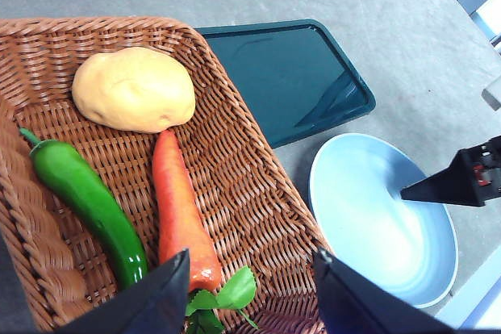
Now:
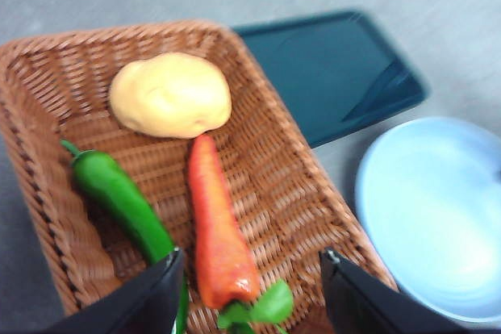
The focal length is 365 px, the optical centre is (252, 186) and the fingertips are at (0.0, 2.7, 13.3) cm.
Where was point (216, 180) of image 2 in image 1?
[181, 174]
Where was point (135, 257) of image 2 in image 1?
[95, 250]
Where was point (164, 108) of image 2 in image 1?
[130, 101]
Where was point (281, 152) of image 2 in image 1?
[242, 151]
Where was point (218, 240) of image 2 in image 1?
[182, 233]
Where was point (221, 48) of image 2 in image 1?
[186, 47]
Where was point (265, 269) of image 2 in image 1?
[225, 262]
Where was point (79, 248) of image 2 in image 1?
[40, 236]
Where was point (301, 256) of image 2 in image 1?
[259, 250]
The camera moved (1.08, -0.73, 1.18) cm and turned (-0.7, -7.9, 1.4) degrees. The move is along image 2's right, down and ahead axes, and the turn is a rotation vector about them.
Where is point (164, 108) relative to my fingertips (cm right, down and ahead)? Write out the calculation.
In image 1: (130, 101)
Lens distortion: small
Without the rotation = (130, 101) rotated by (0.7, 7.9, -1.4) degrees = (182, 102)
Shift in x = 182 - 164 = 18 px
Pixels from centre = 182 - 252 = -70 px
Depth = (focal length * move right - pixels from centre * move ahead) / shift = (365 * 1.08 - (-70) * 1.18) / 18 = (394.2 - (-82.6)) / 18 = 476.8 / 18 = 26.5 cm
Right of the camera = (x - centre x) * depth / focal length = (164 - 252) * 26.5 / 365 = -6.4 cm
Down from the camera = (y - centre y) * depth / focal length = (108 - 186) * 26.5 / 365 = -5.7 cm
Offset = (right, down, depth) - fingertips = (-6.4, -5.7, 26.5) - (0.0, 2.7, 13.3) = (-6.4, -8.4, 13.2) cm
Between the fingers? no
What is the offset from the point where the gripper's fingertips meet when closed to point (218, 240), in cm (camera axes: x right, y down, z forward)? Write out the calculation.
In image 1: (182, 233)
Lens distortion: small, but the shift is too small to rely on once the turn is undone
Depth: about 25.6 cm
Right of the camera = (x - centre x) * depth / focal length = (218 - 252) * 25.6 / 365 = -2.4 cm
Down from the camera = (y - centre y) * depth / focal length = (240 - 186) * 25.6 / 365 = 3.8 cm
Offset = (right, down, depth) - fingertips = (-2.4, 3.8, 25.6) - (0.0, 2.7, 13.3) = (-2.4, 1.1, 12.3) cm
Between the fingers? no
